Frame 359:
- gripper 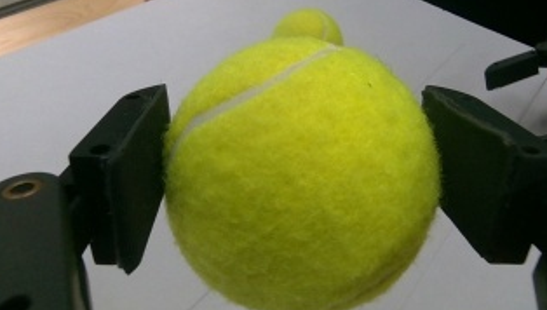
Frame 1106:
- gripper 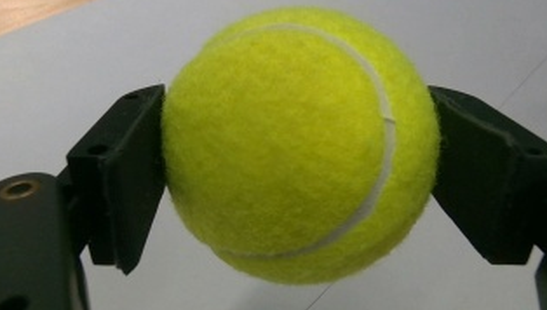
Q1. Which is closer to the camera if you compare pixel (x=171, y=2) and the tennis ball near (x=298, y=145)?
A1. the tennis ball near (x=298, y=145)

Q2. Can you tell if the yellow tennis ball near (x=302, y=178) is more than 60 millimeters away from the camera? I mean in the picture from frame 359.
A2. yes

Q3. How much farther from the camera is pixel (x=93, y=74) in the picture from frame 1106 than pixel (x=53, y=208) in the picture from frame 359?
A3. 207 millimeters

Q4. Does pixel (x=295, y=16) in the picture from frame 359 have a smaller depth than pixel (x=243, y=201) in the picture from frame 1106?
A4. no

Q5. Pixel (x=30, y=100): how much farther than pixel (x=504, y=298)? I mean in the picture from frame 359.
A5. 70 millimeters

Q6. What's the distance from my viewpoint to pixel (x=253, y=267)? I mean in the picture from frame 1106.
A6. 93 millimeters

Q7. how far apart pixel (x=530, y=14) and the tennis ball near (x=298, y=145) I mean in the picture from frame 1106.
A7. 391 millimeters

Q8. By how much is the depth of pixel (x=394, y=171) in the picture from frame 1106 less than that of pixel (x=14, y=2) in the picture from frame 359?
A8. 1553 millimeters

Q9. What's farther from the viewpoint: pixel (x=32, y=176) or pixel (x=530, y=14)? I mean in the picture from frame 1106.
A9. pixel (x=530, y=14)

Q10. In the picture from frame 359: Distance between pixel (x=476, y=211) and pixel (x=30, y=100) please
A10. 346 millimeters

